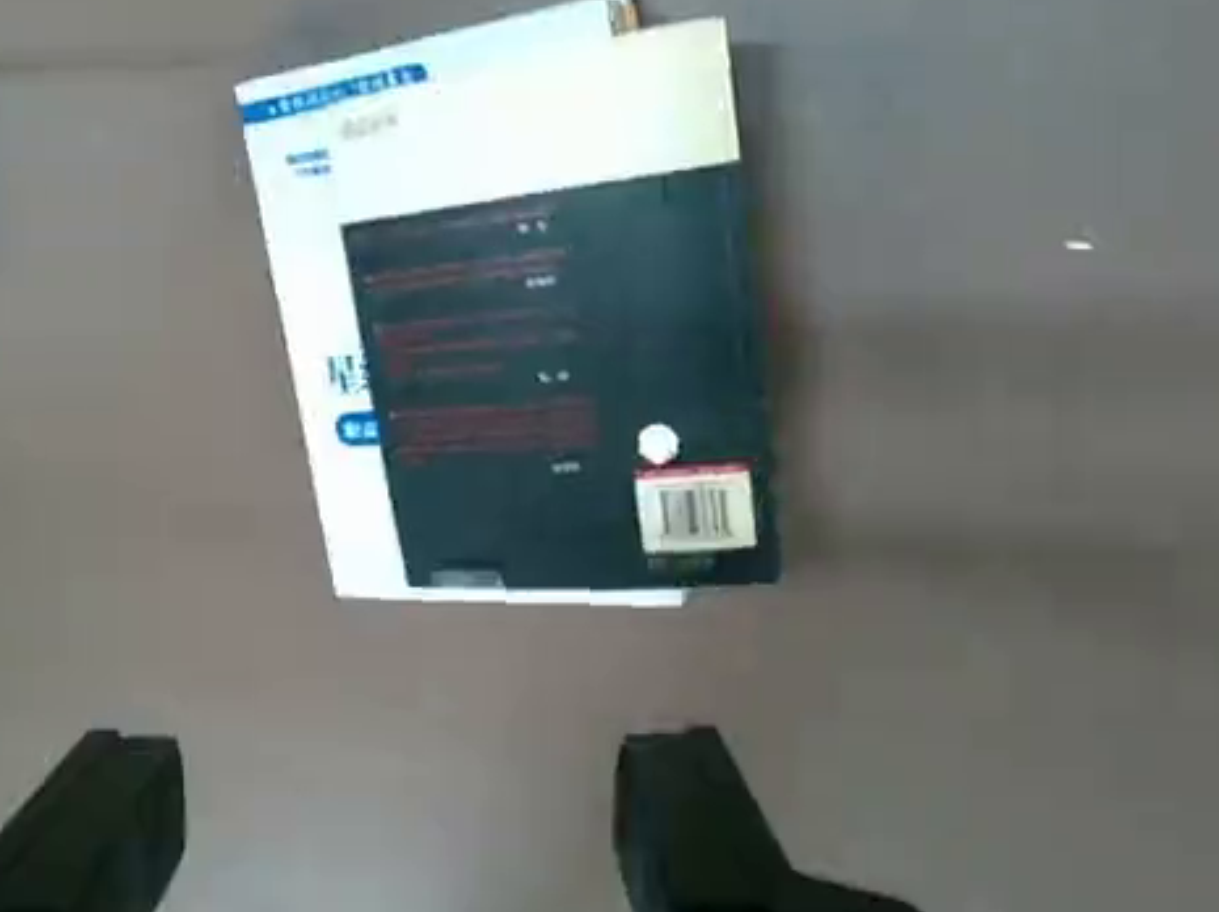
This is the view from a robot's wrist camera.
What does the rectangular black-and-cream book at (549, 216) measure across? Use centimetres. Round it. Tell me briefly.
Somewhere near 16 cm.
